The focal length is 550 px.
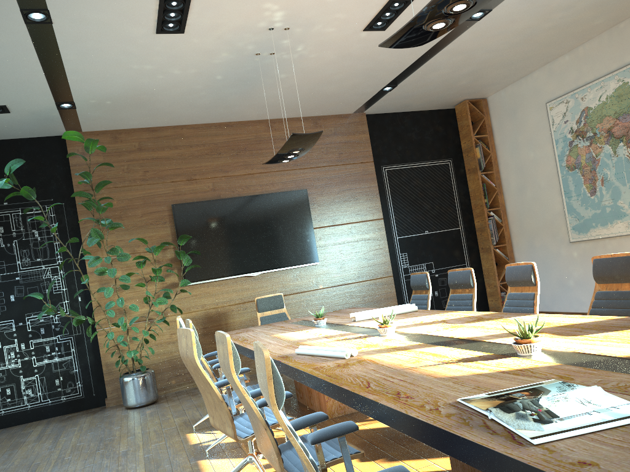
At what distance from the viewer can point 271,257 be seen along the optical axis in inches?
317

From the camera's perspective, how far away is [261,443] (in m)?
2.91

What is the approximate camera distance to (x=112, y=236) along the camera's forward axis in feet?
24.4

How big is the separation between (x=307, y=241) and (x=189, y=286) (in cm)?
186

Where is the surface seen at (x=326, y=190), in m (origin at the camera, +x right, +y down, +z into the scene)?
(0.18, -1.11, 8.48)

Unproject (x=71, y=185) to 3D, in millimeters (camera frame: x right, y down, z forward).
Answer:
(-3309, -1030, 7392)

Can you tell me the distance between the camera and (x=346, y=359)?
3245 millimetres

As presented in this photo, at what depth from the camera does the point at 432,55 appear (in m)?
6.70

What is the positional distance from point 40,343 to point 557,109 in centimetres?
778

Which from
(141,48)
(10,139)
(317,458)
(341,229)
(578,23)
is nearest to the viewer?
(317,458)

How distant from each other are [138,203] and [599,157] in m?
6.25

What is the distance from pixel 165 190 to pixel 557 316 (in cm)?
571

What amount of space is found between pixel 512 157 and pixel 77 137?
21.1ft

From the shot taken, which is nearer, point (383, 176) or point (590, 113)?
point (590, 113)

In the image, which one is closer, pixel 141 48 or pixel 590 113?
pixel 141 48

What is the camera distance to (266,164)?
235 inches

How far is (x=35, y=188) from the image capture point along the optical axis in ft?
22.4

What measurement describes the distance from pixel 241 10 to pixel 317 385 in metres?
3.51

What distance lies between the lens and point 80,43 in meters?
4.92

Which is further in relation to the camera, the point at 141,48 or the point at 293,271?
the point at 293,271

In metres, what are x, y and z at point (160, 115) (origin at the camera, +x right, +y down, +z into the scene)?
(-2.06, -1.94, 7.24)

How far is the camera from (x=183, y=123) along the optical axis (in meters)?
7.75

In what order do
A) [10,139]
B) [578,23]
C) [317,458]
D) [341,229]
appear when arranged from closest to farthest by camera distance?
[317,458]
[578,23]
[10,139]
[341,229]
